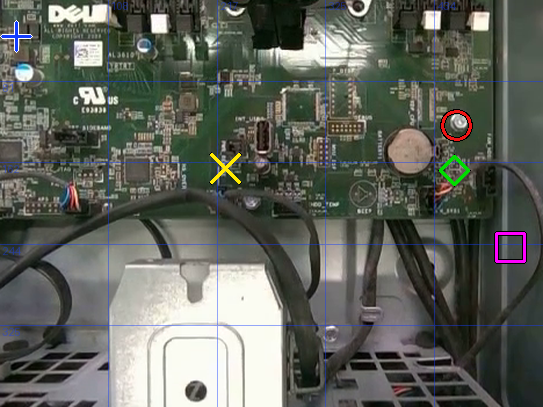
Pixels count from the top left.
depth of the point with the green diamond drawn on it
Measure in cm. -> 20.4 cm
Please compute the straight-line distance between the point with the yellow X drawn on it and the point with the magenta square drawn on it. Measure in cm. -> 13.0 cm
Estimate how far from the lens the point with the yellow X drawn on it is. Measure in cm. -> 21.0 cm
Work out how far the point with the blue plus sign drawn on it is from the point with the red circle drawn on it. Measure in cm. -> 20.2 cm
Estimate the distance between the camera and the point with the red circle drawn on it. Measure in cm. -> 20.2 cm
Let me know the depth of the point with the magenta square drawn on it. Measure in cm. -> 19.1 cm
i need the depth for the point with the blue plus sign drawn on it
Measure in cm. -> 21.5 cm
